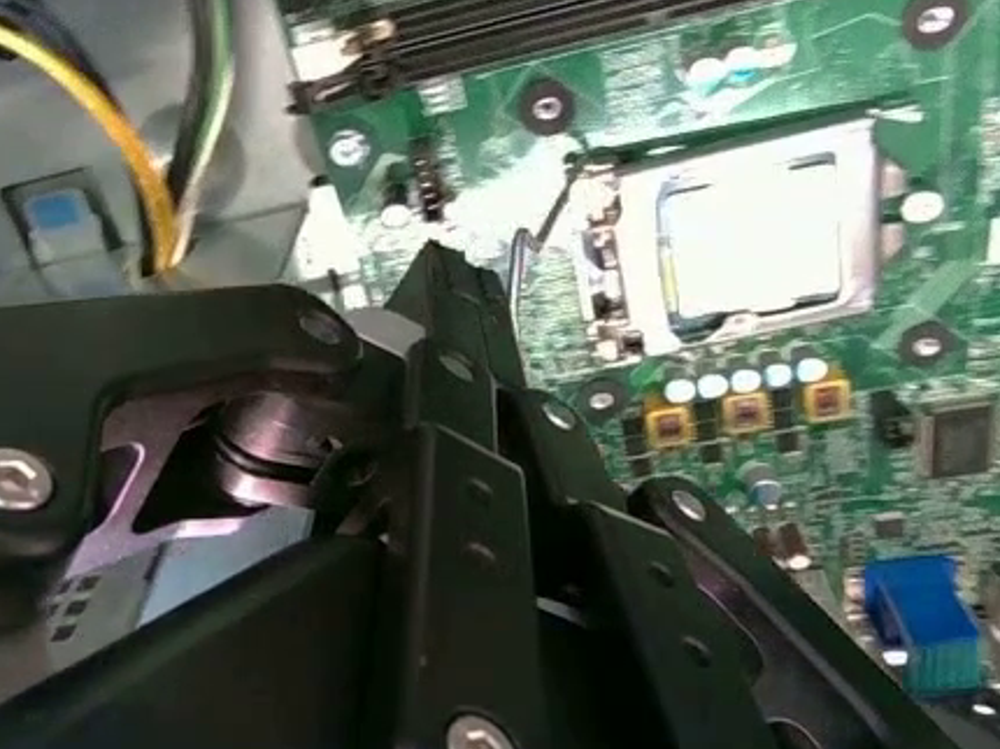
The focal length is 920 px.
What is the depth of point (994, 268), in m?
0.20
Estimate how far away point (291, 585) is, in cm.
8.0
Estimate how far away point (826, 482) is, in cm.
23.8
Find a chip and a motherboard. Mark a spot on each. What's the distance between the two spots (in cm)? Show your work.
Chip: pixel (956, 438), depth: about 22.5 cm
Motherboard: pixel (761, 84), depth: about 18.7 cm
Offset across the image: about 9.9 cm
Depth offset = 22.5 - 18.7 = 3.8 cm
Straight-line distance = sqrt(offset across the image^2 + depth offset^2) = sqrt(9.9^2 + 3.8^2) = 10.6 cm
